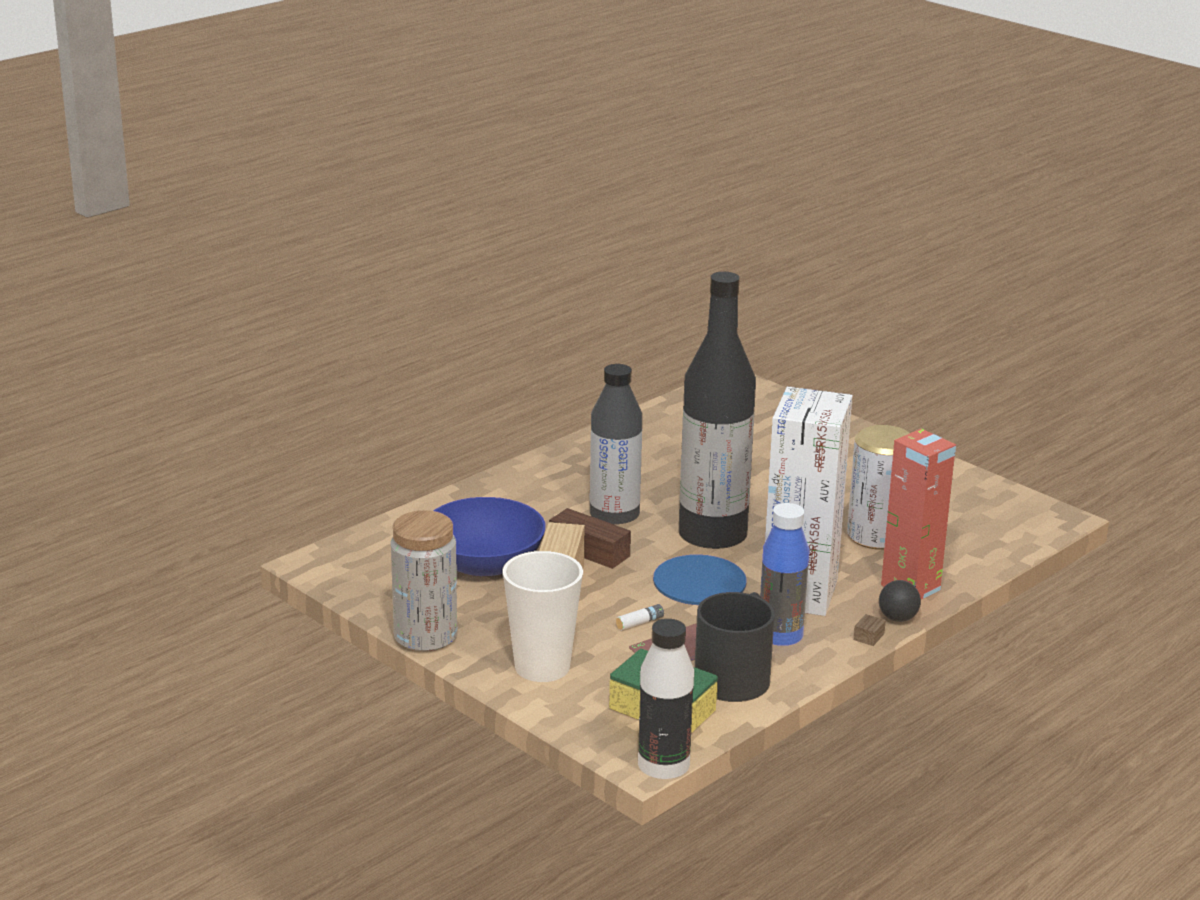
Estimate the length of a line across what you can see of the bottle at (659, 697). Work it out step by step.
True span ≈ 4.6 cm
Edges: (640, 697), (692, 699)
Apparent span = √((692 - 640)² + (699 - 697)²) = 52 px
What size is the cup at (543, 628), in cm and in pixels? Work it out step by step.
True span ≈ 12.5 cm
Edges: (543, 551), (543, 681)
Apparent span = 681 - 551 = 130 px
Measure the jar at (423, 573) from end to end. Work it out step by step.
True span ≈ 14.0 cm
Edges: (422, 510), (425, 651)
Apparent span = √((425 - 422)² + (651 - 510)²) = 141 px
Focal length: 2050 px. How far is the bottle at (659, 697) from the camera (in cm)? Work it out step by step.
Depth = focal length × true span / apparent span = 2050 × 4.6 / 52 = 181.3 cm
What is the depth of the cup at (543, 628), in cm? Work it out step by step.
Depth = focal length × true span / apparent span = 2050 × 12.5 / 130 = 197.1 cm
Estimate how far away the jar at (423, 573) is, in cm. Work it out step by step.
Depth = focal length × true span / apparent span = 2050 × 14.0 / 141 = 203.5 cm
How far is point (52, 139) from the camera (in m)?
5.680
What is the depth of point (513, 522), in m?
2.216
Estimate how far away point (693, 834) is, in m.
2.976
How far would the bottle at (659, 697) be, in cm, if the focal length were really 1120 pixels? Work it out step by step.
Depth = focal length × true span / apparent span = 1120 × 4.6 / 52 = 99.1 cm
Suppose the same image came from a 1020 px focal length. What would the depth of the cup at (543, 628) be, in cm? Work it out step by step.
Depth = focal length × true span / apparent span = 1020 × 12.5 / 130 = 98.1 cm
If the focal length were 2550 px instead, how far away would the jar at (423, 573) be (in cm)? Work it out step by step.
Depth = focal length × true span / apparent span = 2550 × 14.0 / 141 = 253.2 cm
